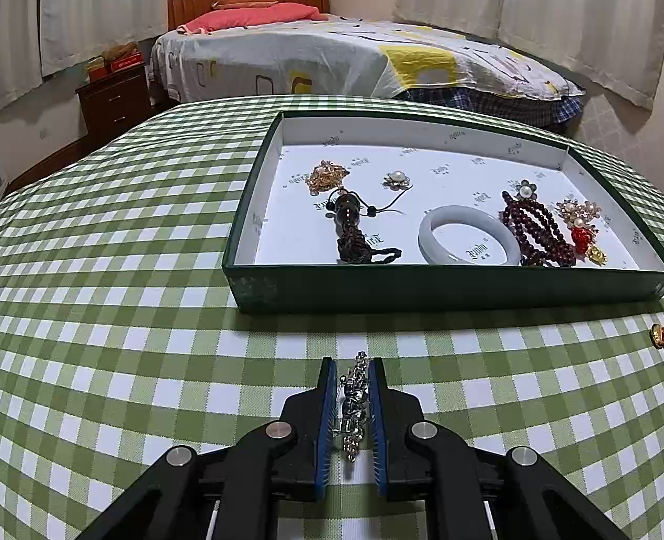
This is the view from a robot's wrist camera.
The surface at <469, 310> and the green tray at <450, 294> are 2.3 cm apart.
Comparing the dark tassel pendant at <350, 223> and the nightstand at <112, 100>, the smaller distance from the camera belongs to the dark tassel pendant.
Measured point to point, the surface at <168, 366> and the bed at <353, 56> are 59.8 cm apart.
